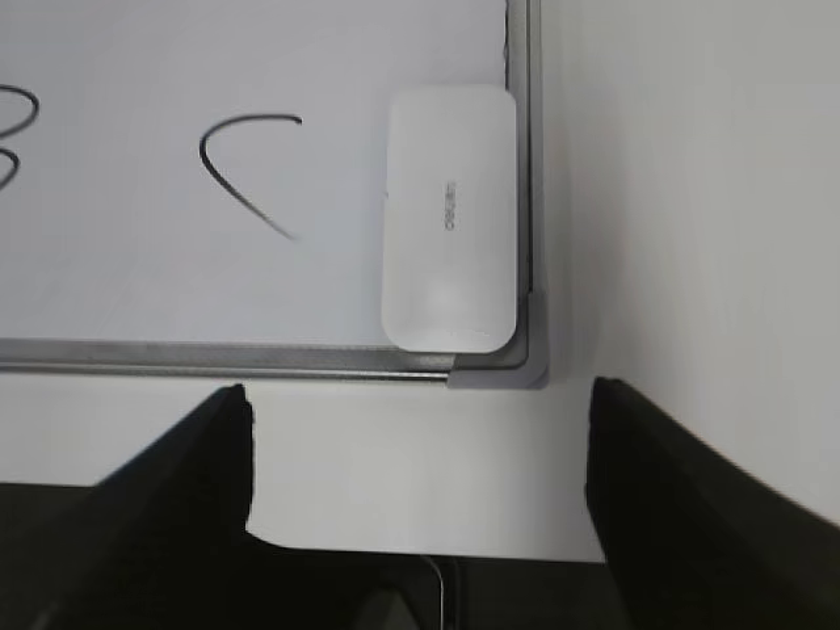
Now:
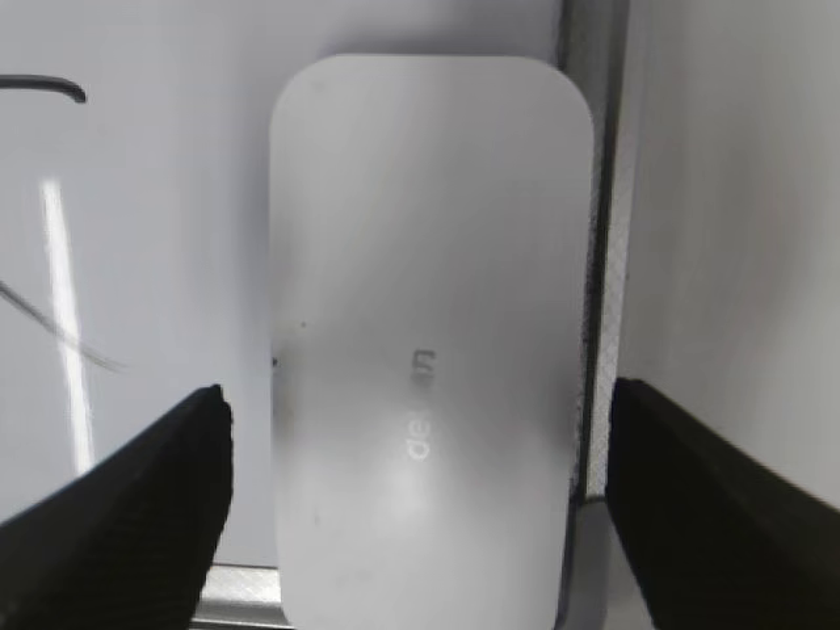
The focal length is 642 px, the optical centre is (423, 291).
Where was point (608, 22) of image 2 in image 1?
[525, 71]
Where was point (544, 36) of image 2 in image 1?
[496, 76]
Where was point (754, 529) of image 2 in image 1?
on the gripper
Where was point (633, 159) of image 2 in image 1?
[542, 129]
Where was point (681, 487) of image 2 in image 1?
on the gripper
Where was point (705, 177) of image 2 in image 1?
[578, 139]
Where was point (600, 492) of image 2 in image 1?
[538, 289]
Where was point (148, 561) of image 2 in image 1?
on the gripper
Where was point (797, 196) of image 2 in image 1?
[623, 146]
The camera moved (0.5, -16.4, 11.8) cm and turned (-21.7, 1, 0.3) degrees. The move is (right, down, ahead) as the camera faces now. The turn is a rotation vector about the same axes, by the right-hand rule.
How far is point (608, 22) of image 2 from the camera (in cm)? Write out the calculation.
In image 1: (525, 71)
Lens distortion: small
Without the rotation = (525, 71) rotated by (21.7, -1, -0.3) degrees = (535, -259)
Shift in y = -259 − 22 = -281 px
Pixels from centre = -259 − 291 = -550 px
Depth = (focal length × move down − pixels from centre × move ahead) ÷ shift = (642 × (-16.4) − (-550) × 11.8) ÷ (-281) = (-10528.8 − (-6490)) ÷ (-281) = -4038.8 ÷ (-281) = 14.4 cm
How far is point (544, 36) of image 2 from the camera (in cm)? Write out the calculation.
In image 1: (496, 76)
Lens distortion: small
Without the rotation = (496, 76) rotated by (21.7, -1, -0.3) degrees = (499, -251)
Shift in y = -251 − 36 = -287 px
Pixels from centre = -251 − 291 = -542 px
Depth = (focal length × move down − pixels from centre × move ahead) ÷ shift = (642 × (-16.4) − (-542) × 11.8) ÷ (-287) = (-10528.8 − (-6395.6)) ÷ (-287) = -4133.2 ÷ (-287) = 14.4 cm
